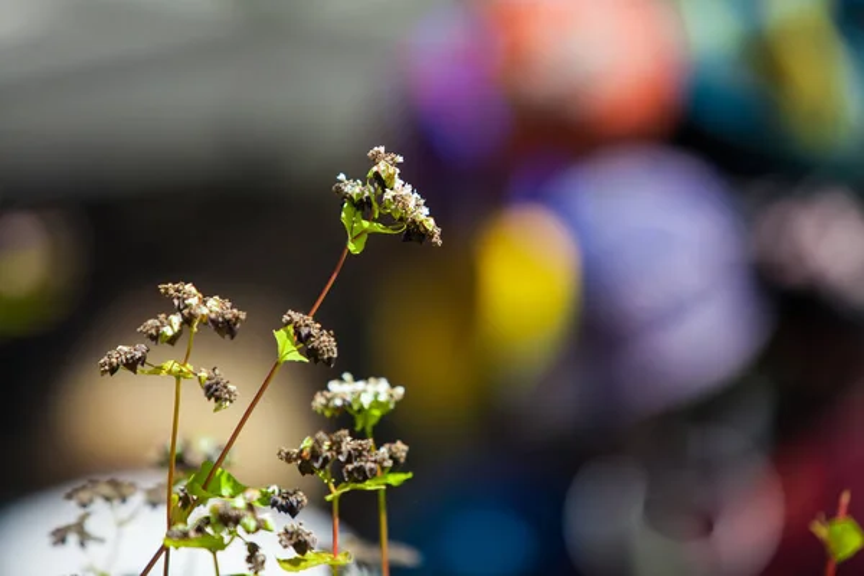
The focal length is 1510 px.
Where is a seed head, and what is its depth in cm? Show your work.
Pixel: (357, 396)
Opposite edges: (313, 401), (403, 392)
Size in pixels = √((403 − 313)² + (401 − 392)²) = 90 px
Physical size ≈ 2.1 cm
Distance = focal length × physical size / size in pixels = 1510 × 2.1 / 90 = 35.2 cm
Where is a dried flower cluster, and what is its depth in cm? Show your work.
Pixel: (343, 454)
Opposite edges: (278, 454), (405, 457)
Size in pixels = √((405 − 278)² + (457 − 454)²) = 127 px
Physical size ≈ 2.7 cm
Distance = focal length × physical size / size in pixels = 1510 × 2.7 / 127 = 32.1 cm
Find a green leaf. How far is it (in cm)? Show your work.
Pixel: (370, 484)
Opposite edges: (324, 497), (412, 474)
Size in pixels = √((412 − 324)² + (497 − 474)²) = 91 px
Physical size ≈ 2.0 cm
Distance = focal length × physical size / size in pixels = 1510 × 2.0 / 91 = 33.2 cm
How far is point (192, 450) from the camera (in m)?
0.37
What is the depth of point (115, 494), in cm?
37.3
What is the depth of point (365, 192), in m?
0.33
